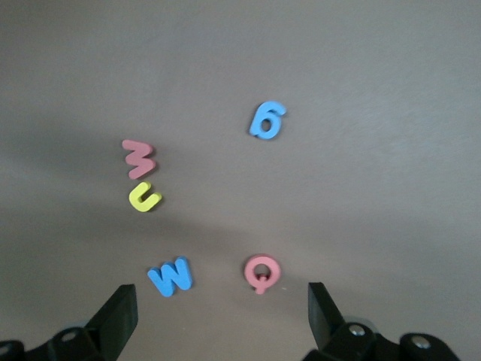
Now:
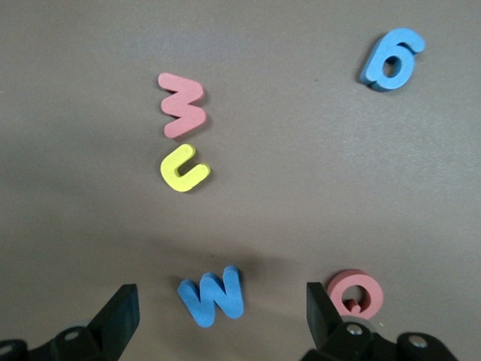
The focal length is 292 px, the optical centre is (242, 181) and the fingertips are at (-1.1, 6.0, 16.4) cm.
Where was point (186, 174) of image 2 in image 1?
[145, 200]
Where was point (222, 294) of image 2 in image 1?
[176, 275]
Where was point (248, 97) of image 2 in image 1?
[181, 149]
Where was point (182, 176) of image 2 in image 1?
[143, 201]
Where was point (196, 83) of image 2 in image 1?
[146, 144]
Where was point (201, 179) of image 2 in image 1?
[155, 202]
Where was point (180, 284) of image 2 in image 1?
[149, 270]
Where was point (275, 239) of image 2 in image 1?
[208, 237]
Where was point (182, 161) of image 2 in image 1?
[142, 192]
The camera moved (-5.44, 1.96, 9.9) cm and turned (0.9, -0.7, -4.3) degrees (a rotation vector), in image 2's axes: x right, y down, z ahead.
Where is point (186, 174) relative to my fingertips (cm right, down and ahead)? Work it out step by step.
Same point in image 1: (145, 200)
Lens distortion: small
With the camera's turn undone = (145, 200) rotated by (-0.9, 0.7, 4.3) degrees = (148, 197)
Parallax in x = 148 − 186 = -38 px
Pixels from centre = 148 − 242 = -94 px
Depth = (focal length × move right − pixels from centre × move ahead) ÷ parallax = (292 × (-5.44) − (-94) × 9.9) ÷ (-38) = (-1588.48 − (-930.6)) ÷ (-38) = -657.88 ÷ (-38) = 17.3 cm
Right of the camera = (x − centre x) × depth ÷ focal length = (186 − 242) × 17.3 ÷ 292 = -3.3 cm
Down from the camera = (y − centre y) × depth ÷ focal length = (174 − 181) × 17.3 ÷ 292 = -0.4 cm
Offset = (right, down, depth) − fingertips = (-3.3, -0.4, 17.3) − (-1.1, 6.0, 16.4) = (-2.2, -6.4, 0.9) cm
Between the fingers? no
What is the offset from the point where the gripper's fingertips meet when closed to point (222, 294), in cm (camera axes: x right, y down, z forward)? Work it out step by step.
Same point in image 1: (176, 275)
Lens distortion: small
With the camera's turn undone = (176, 275) rotated by (-0.9, 0.7, 4.3) degrees = (172, 275)
Parallax in x = 172 − 222 = -50 px
Pixels from centre = 172 − 242 = -70 px
Depth = (focal length × move right − pixels from centre × move ahead) ÷ parallax = (292 × (-5.44) − (-70) × 9.9) ÷ (-50) = (-1588.48 − (-693)) ÷ (-50) = -895.48 ÷ (-50) = 17.9 cm
Right of the camera = (x − centre x) × depth ÷ focal length = (222 − 242) × 17.9 ÷ 292 = -1.2 cm
Down from the camera = (y − centre y) × depth ÷ focal length = (294 − 181) × 17.9 ÷ 292 = 6.9 cm
Offset = (right, down, depth) − fingertips = (-1.2, 6.9, 17.9) − (-1.1, 6.0, 16.4) = (-0.1, 0.9, 1.5) cm
Between the fingers? maybe
